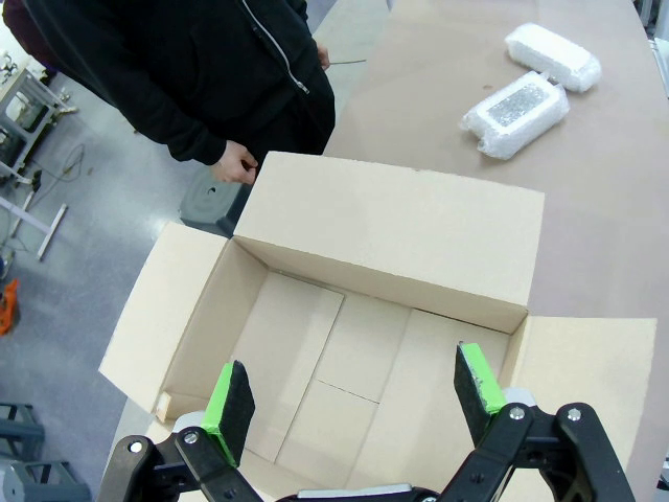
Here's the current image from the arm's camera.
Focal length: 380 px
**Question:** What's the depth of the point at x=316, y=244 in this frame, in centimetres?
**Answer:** 41.3

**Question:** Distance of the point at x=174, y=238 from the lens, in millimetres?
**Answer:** 482

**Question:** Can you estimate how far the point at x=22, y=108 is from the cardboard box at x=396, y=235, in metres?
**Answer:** 5.491

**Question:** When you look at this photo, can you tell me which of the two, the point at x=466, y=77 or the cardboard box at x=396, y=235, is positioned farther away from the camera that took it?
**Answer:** point at x=466, y=77

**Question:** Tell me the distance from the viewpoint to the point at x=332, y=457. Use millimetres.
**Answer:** 412

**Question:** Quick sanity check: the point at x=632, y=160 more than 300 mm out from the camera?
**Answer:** yep

